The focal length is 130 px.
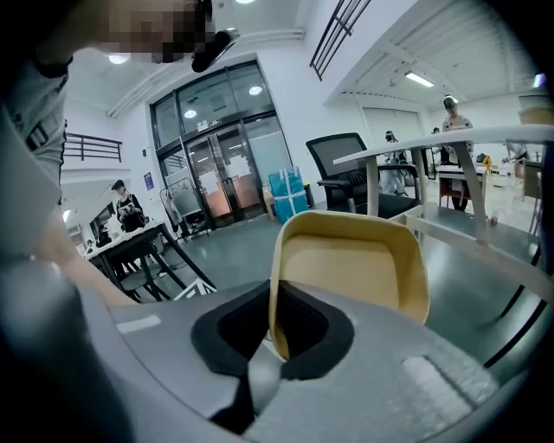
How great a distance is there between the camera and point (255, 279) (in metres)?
1.112

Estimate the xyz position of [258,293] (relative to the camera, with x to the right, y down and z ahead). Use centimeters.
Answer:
(-1.2, 4.9, 7.6)

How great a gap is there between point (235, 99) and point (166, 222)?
3.705 metres

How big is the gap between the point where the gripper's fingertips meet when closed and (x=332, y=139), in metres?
1.125

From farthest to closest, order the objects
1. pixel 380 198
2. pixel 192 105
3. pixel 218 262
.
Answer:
pixel 192 105 > pixel 218 262 > pixel 380 198

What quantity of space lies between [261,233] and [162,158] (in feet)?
11.736

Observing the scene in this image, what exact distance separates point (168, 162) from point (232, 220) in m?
2.488

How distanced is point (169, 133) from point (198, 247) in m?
3.267

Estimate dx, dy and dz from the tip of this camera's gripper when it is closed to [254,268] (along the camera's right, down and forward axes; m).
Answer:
(-0.217, 0.468, 1.162)

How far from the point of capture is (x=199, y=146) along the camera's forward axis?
2.797 m

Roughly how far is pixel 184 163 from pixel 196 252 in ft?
7.949

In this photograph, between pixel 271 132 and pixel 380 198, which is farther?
pixel 271 132

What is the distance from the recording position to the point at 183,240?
303.5cm

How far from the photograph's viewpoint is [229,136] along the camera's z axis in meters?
2.801

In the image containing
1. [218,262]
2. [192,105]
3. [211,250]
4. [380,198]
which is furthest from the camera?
[192,105]

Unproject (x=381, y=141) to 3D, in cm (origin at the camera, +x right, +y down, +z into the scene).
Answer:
(290.1, -211.3, 278.2)

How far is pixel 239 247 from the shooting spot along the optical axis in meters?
1.857

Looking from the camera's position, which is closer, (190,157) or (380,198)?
(380,198)

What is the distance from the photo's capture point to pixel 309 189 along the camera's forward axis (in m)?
2.651

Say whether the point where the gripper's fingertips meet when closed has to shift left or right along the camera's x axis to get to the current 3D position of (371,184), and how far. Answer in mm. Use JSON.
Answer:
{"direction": "right", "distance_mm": 363}

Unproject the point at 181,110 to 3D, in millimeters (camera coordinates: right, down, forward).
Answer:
(-2630, -2946, 2518)

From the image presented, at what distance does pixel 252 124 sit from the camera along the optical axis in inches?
110.65

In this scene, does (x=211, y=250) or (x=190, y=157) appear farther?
(x=190, y=157)

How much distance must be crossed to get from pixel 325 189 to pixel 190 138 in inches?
140.40

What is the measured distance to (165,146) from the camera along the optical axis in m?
2.639

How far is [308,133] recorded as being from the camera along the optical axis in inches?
104.75

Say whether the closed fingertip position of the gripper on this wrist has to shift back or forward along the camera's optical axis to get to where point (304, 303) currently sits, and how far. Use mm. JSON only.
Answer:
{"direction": "back", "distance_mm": 37}
